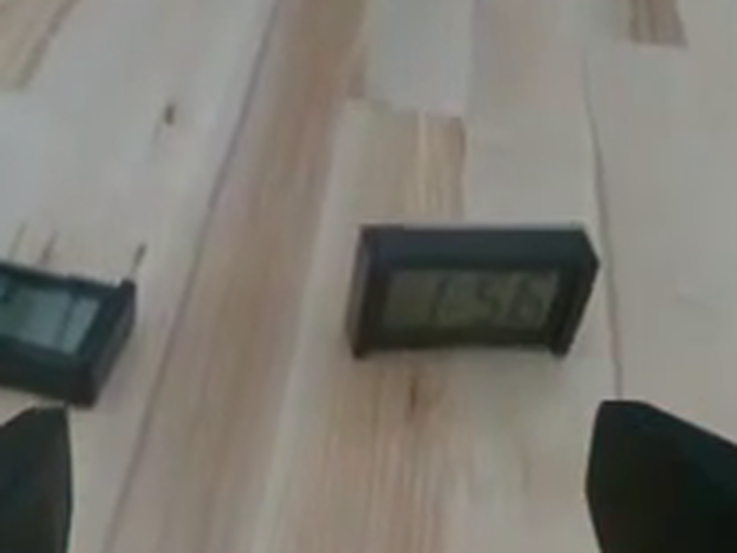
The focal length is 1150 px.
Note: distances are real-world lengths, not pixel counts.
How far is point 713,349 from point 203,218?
0.509 ft

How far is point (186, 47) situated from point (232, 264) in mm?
126

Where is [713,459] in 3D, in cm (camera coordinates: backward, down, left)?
(-9.4, 1.4, -2.7)

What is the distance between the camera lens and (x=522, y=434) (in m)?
0.305

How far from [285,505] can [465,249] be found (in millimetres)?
82

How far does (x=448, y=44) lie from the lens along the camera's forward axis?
458mm

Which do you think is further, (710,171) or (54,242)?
(710,171)

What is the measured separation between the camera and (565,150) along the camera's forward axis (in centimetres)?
41.0

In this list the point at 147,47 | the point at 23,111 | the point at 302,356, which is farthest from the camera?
the point at 147,47

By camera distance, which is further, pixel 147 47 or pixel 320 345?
pixel 147 47

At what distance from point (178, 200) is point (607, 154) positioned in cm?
15.4

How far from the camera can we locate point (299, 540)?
0.882 ft

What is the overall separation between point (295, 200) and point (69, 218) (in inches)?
2.84

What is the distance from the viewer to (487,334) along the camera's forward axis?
322 millimetres

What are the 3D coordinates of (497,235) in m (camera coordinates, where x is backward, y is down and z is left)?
(-0.312, -0.011, -0.033)

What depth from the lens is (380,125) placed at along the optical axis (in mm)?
406

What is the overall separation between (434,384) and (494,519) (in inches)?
1.77

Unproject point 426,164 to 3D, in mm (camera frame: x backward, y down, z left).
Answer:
(-393, -38, -19)

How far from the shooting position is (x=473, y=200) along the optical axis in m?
0.380

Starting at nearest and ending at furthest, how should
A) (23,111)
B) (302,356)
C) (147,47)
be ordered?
(302,356)
(23,111)
(147,47)

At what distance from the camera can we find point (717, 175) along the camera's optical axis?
1.350 feet

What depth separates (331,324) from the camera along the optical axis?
326 mm
